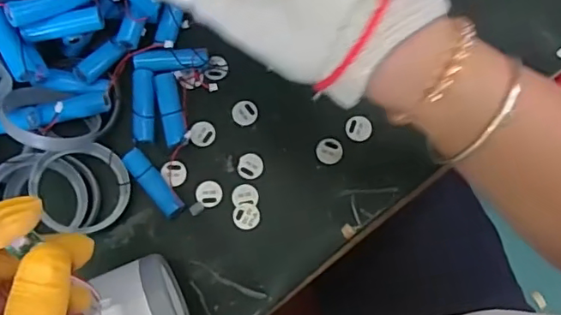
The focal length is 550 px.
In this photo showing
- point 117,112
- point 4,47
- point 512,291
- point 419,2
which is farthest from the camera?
point 512,291

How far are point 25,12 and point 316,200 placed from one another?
20.6 centimetres

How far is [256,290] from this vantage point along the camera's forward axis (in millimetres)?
336

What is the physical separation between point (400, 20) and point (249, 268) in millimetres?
176

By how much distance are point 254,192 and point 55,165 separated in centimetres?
12.6

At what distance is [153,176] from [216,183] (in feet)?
0.131

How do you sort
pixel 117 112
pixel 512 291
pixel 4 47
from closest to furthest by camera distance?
pixel 4 47
pixel 117 112
pixel 512 291

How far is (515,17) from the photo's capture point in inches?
14.89

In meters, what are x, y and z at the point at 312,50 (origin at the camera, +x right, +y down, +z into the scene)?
(0.014, -0.048, 0.249)

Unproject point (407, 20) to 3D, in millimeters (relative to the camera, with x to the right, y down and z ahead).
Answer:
(55, -60, 244)

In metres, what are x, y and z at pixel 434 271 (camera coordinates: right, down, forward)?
(0.121, 0.090, 0.437)

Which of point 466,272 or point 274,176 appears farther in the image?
point 466,272

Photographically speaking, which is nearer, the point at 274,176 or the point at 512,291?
the point at 274,176

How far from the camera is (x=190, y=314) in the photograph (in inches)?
12.90

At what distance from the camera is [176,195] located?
1.121ft

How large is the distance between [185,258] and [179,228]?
1.9cm

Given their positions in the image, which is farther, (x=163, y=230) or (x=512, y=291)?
(x=512, y=291)

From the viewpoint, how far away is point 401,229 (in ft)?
1.471

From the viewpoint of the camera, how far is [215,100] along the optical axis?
14.21 inches

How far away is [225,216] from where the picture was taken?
0.346 metres

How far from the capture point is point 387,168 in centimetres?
35.5

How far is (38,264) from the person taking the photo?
21.5 cm
